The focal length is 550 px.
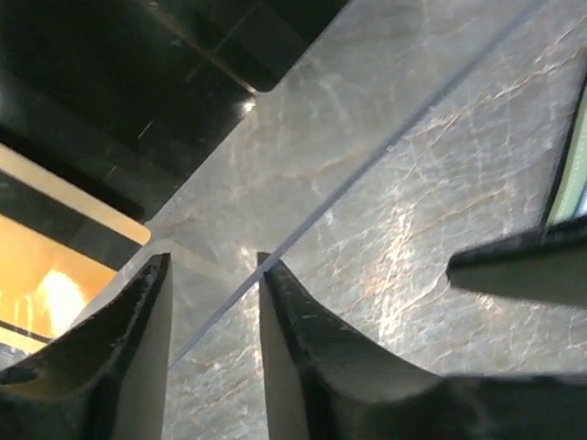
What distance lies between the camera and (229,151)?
181 millimetres

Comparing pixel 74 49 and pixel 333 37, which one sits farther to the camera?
pixel 333 37

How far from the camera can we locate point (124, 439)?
68mm

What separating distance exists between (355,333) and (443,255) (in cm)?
16.9

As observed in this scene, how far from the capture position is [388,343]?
280 mm

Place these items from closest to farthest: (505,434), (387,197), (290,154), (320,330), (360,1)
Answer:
(505,434) < (320,330) < (360,1) < (290,154) < (387,197)

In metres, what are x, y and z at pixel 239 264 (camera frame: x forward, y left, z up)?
(0.213, 0.021, -0.017)

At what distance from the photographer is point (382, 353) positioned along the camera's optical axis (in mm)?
88

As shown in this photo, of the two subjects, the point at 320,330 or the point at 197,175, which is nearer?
the point at 320,330

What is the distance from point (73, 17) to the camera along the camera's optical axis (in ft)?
0.444

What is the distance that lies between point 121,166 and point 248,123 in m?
0.043

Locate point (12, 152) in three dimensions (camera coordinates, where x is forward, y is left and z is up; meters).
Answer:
(0.148, 0.080, 0.019)

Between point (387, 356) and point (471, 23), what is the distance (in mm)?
141

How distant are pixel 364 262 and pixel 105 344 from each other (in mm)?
166

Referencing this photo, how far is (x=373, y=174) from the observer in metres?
0.211

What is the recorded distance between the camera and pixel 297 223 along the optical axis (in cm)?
21.2

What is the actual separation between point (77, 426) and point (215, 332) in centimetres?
18.6

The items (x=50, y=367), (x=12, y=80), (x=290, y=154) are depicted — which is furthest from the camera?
(x=290, y=154)

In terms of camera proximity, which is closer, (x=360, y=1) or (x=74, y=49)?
(x=74, y=49)

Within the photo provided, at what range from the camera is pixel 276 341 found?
10.2cm

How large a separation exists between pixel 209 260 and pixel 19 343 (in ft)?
0.246

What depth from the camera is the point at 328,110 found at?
187 mm

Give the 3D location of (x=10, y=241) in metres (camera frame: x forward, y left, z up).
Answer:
(0.163, 0.088, -0.007)
